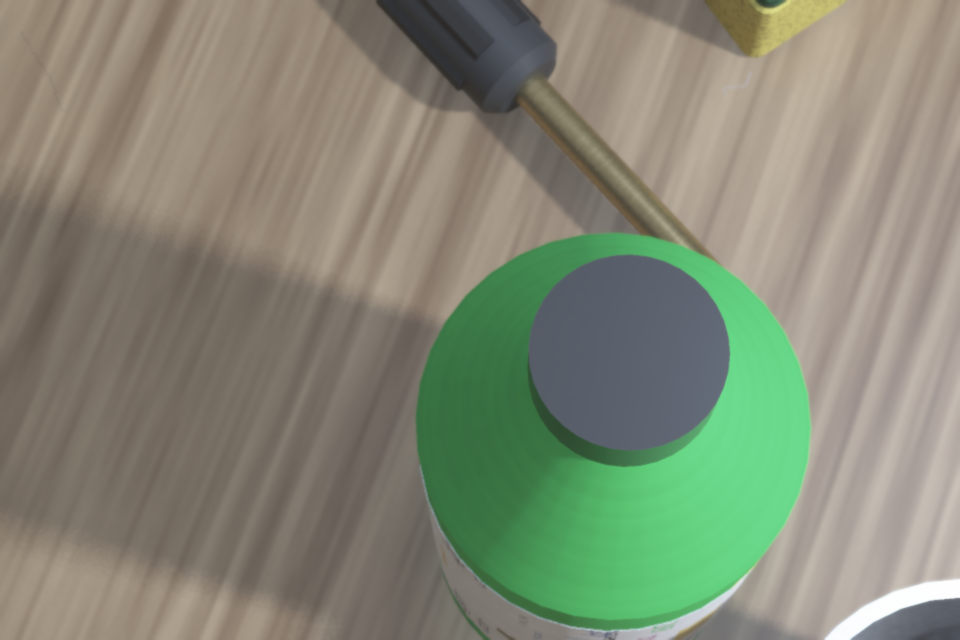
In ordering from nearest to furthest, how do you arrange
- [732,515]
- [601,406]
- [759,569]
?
[601,406] < [732,515] < [759,569]

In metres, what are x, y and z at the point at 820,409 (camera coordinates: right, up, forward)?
(0.077, -0.020, 0.488)

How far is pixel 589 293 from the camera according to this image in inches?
12.70

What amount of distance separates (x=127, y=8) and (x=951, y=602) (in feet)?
0.799

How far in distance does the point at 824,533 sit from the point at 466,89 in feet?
0.423

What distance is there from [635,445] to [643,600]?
0.050 metres

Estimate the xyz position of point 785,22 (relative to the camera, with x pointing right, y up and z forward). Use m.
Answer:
(0.070, 0.068, 0.494)

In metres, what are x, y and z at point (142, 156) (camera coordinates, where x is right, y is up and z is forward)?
(-0.079, 0.038, 0.505)

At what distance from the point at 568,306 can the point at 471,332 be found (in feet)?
0.144

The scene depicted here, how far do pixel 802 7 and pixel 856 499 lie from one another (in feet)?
0.369

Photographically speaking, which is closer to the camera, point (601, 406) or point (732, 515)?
point (601, 406)

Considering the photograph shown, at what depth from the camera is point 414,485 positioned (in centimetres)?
48.5

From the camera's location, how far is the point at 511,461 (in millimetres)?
347

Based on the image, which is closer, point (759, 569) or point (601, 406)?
point (601, 406)

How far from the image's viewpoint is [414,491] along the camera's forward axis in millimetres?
484

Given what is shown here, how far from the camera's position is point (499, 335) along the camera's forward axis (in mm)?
354

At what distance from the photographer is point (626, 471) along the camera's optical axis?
0.336m

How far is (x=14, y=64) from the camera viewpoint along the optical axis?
0.511 metres

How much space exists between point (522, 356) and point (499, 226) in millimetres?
158

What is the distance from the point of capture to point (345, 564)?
1.576 feet

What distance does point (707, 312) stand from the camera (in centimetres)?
32.2

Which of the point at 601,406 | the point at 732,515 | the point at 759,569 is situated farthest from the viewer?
the point at 759,569
